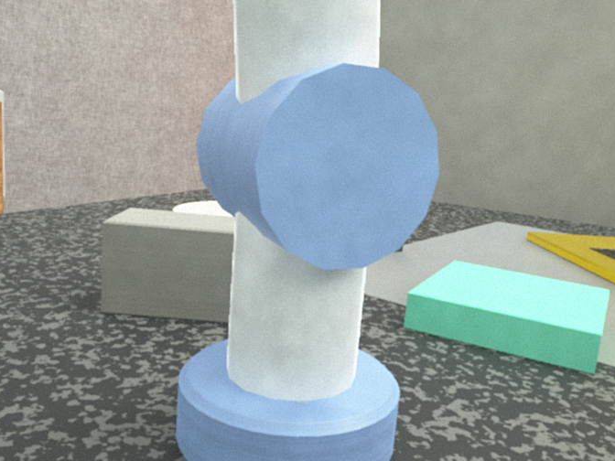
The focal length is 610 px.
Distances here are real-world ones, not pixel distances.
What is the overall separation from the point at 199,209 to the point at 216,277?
0.394 m

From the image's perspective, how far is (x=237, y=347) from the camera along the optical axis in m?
0.271

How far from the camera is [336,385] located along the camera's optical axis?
0.269 metres

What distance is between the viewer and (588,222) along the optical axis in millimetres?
1076

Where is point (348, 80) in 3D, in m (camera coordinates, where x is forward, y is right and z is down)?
(0.224, 0.015, -0.056)

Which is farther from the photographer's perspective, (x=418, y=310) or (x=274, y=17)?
(x=418, y=310)

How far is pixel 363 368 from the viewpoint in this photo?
301 mm

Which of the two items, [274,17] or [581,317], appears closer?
[274,17]

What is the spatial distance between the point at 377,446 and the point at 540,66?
98.3cm

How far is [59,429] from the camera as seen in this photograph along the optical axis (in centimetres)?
29.0

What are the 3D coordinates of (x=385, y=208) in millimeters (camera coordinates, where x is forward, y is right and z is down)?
(243, 31, -9)

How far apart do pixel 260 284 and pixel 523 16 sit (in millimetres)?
1004

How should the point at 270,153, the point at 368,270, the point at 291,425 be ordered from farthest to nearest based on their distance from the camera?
the point at 368,270, the point at 291,425, the point at 270,153

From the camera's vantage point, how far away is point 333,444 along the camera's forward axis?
0.246 metres

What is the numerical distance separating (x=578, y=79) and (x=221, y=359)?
3.184ft

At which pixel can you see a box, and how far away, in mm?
(512,314), 425 mm

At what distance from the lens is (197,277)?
0.438 m

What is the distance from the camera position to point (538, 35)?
1.073 meters
